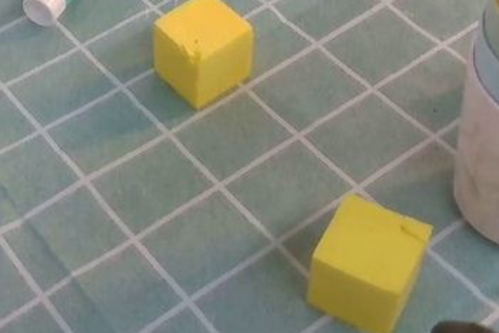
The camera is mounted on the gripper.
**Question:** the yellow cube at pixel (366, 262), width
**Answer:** 3.7 cm.

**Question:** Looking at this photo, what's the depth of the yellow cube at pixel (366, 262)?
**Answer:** 32.9 cm.

